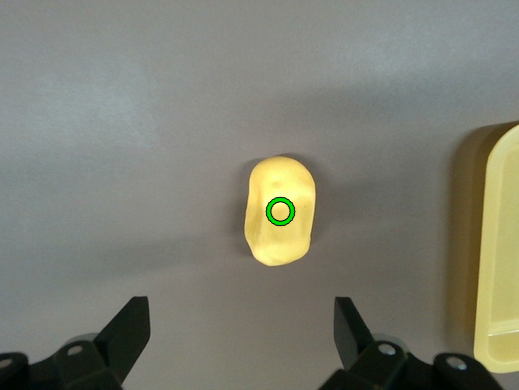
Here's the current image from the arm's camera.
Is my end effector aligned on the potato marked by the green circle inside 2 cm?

nope

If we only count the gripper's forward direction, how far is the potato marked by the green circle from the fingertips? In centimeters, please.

about 8.7 cm

